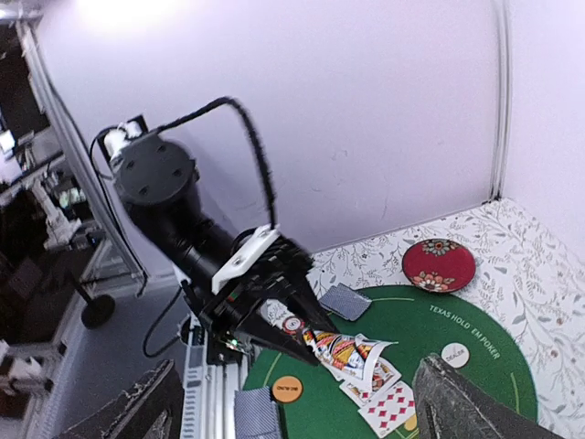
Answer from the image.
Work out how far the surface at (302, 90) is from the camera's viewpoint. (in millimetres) 593 mm
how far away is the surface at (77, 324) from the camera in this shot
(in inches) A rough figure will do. 27 in
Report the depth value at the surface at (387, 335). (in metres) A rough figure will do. 0.50 m
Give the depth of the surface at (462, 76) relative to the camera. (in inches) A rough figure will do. 24 in
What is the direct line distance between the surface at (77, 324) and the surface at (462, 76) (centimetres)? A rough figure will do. 117 cm
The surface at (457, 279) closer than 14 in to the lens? no
